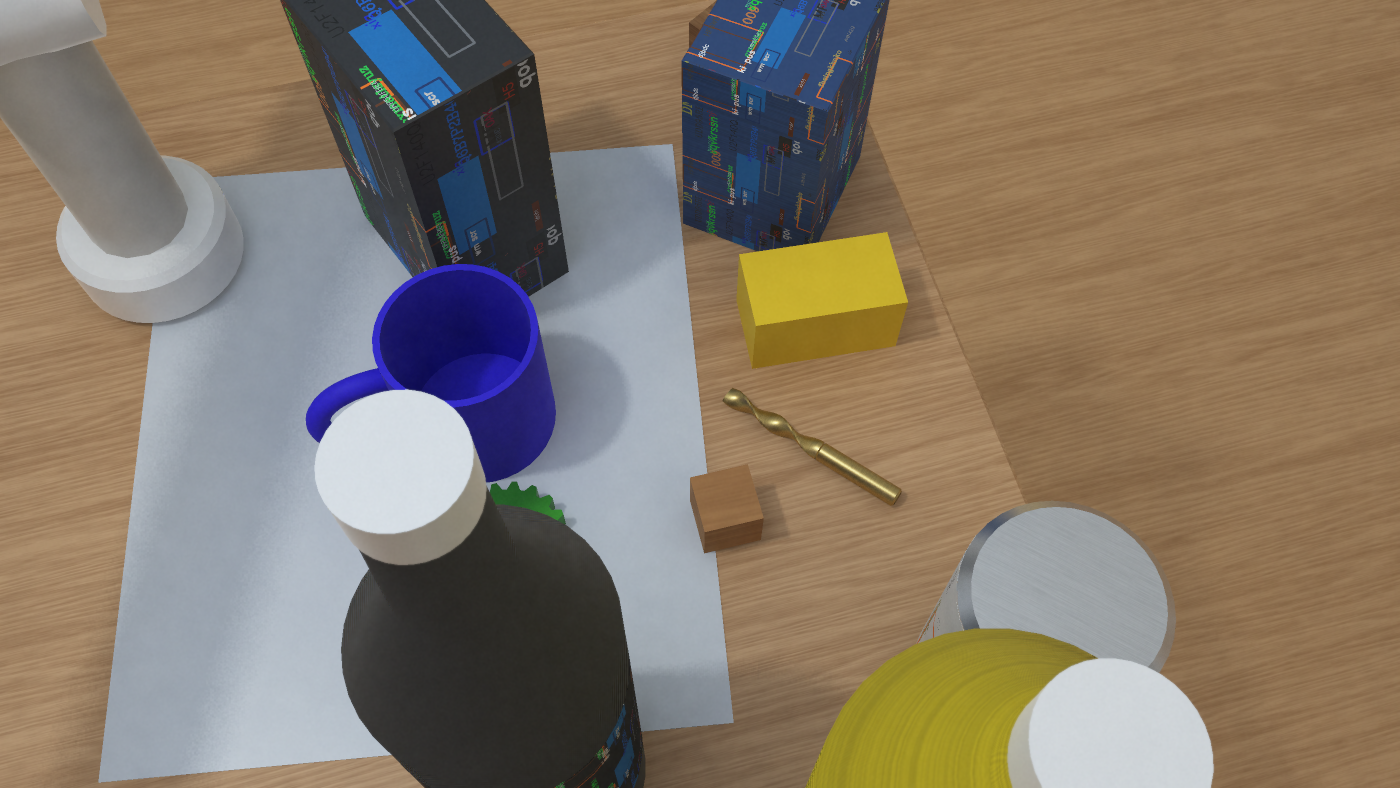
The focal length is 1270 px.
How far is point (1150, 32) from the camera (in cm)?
174.2
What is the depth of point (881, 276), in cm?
57.1
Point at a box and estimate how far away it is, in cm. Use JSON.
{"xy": [438, 131], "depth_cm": 47.9}
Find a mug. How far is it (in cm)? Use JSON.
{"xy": [460, 358], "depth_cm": 59.0}
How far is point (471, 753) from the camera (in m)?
0.32
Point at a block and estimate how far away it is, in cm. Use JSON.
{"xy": [820, 299], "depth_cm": 56.5}
